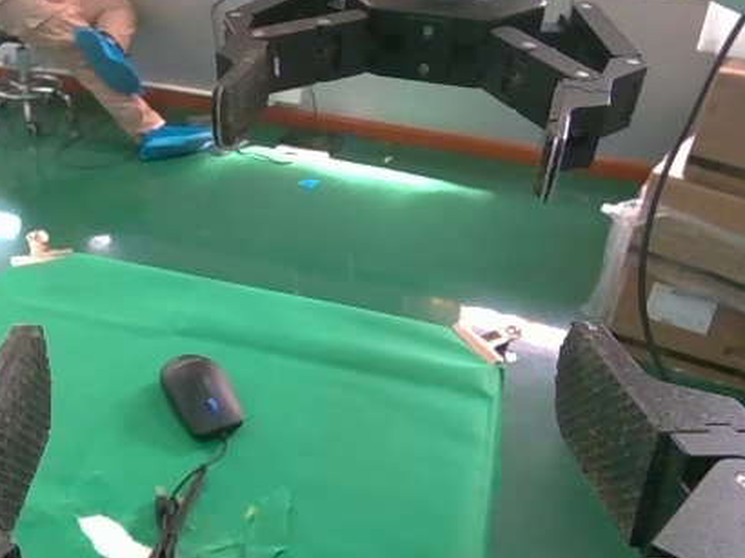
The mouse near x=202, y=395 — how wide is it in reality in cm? 5.9 centimeters wide.
